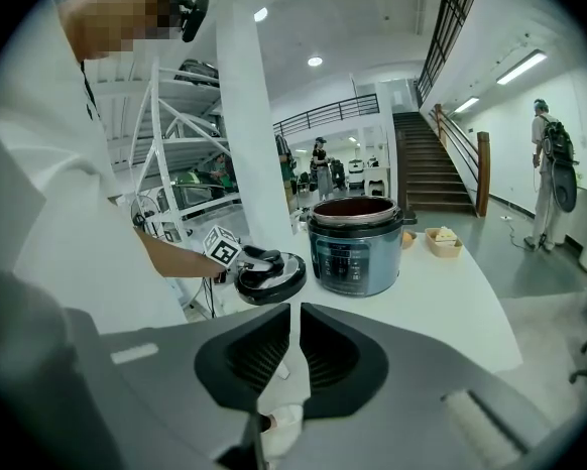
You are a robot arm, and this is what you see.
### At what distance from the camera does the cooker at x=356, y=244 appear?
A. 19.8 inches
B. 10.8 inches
B

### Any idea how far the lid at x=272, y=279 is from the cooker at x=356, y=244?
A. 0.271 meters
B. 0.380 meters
A

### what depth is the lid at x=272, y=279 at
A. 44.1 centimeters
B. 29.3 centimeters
A

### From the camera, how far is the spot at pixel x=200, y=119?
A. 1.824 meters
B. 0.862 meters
B

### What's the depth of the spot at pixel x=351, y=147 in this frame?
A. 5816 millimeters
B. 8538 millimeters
A

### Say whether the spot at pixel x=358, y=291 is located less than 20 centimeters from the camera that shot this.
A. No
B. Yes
A

